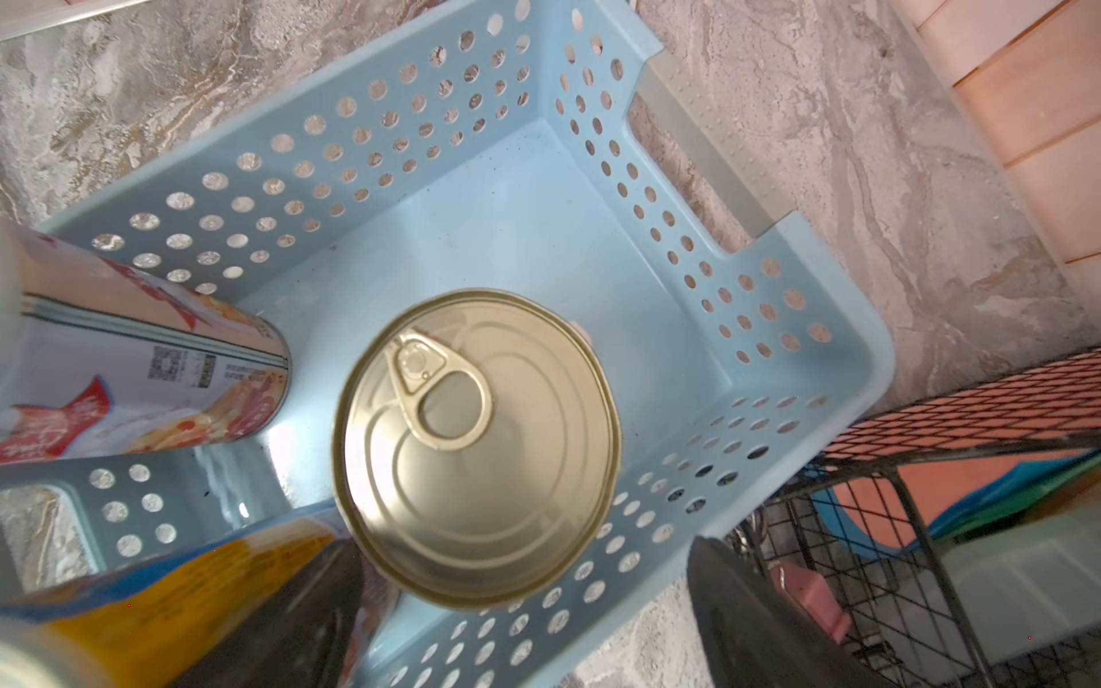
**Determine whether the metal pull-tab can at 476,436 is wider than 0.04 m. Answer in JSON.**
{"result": true}

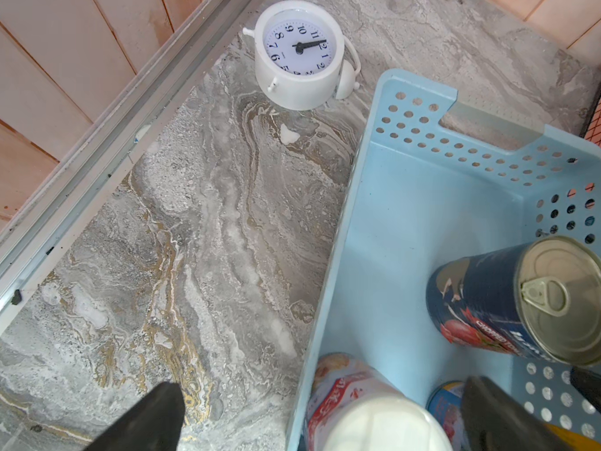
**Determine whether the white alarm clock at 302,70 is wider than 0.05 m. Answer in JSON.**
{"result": true}

